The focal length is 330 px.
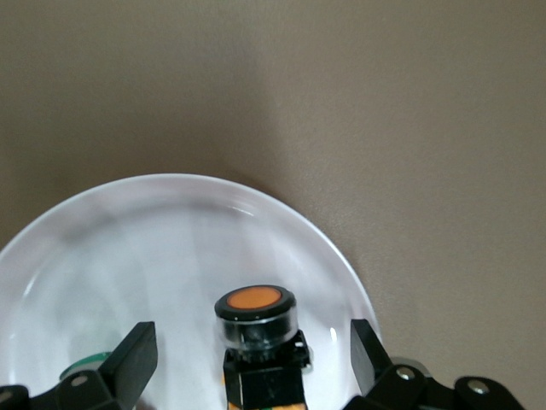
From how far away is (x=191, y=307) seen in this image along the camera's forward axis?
155mm

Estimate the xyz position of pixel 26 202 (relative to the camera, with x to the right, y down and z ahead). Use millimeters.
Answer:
(-119, -2, 156)

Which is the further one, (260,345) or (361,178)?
(361,178)

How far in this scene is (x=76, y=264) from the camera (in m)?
0.152

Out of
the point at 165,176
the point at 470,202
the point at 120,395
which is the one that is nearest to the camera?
the point at 120,395

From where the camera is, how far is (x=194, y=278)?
0.509 feet

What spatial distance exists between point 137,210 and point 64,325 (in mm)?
64

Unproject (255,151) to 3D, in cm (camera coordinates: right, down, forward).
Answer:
(-0.9, -2.7, 16.0)

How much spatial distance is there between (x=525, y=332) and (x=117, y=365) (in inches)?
7.65

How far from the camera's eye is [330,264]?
0.152m

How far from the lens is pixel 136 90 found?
0.513 feet

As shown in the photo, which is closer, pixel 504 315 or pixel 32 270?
pixel 32 270

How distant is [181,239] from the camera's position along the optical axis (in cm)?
15.4

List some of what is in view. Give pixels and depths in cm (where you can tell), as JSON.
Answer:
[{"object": "green-capped switch", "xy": [84, 366]}, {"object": "orange switch", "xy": [257, 335], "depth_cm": 12.6}]

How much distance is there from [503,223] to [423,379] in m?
0.108

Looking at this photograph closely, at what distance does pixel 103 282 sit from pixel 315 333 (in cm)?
10.2

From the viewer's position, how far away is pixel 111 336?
0.505 ft

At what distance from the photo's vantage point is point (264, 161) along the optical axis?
0.527ft
